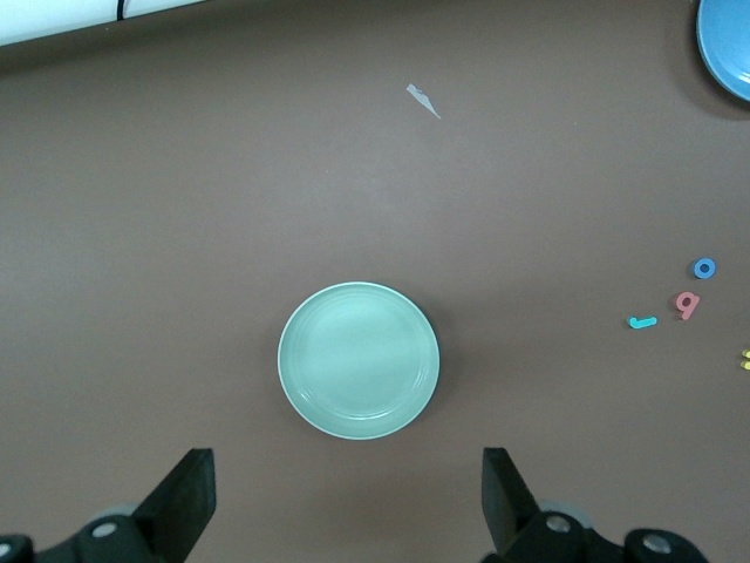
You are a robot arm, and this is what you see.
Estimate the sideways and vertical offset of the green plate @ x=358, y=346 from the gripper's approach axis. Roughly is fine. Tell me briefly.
Go 2 cm to the left and 5 cm down.
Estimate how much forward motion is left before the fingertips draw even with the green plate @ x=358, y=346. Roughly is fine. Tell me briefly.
41 cm in the pointing direction.
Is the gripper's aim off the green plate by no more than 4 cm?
nope
